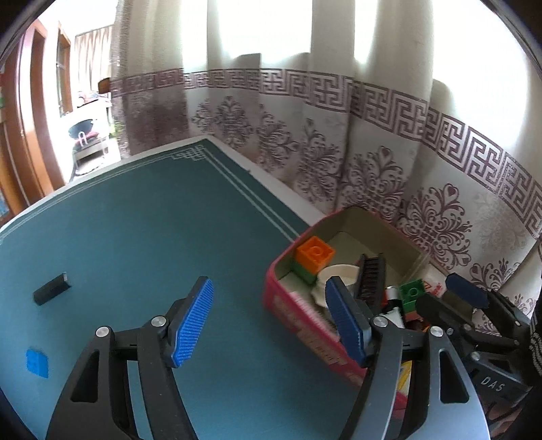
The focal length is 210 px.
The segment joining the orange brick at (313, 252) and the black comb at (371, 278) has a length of 7.4 cm.
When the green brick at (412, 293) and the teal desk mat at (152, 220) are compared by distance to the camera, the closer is the green brick.
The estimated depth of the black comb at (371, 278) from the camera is 17.5 cm.
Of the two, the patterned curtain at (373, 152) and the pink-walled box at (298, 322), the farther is the patterned curtain.
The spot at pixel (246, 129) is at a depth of 44.4 cm.
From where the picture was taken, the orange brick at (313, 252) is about 23.0 cm away.
